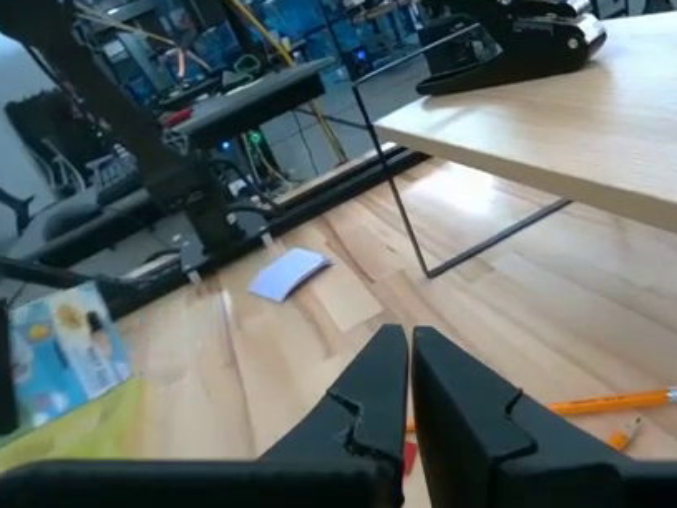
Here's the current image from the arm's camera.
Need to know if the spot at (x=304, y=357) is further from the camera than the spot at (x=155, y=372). no
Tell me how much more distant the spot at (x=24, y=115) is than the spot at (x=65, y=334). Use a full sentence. Relative to the spot at (x=65, y=334), the spot at (x=24, y=115) is further back by 452.1 centimeters.
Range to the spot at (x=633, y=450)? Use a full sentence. The estimated depth of the spot at (x=633, y=450) from the camera is 25.2 centimeters.
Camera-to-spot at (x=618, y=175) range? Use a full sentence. By my estimate, the spot at (x=618, y=175) is 18.5 centimeters from the camera.
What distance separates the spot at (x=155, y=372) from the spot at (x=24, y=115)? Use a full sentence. The 3D distance between the spot at (x=155, y=372) and the spot at (x=24, y=115) comes to 520.9 centimeters.
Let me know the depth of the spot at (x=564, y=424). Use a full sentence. The picture puts the spot at (x=564, y=424) at a depth of 6.6 centimeters.
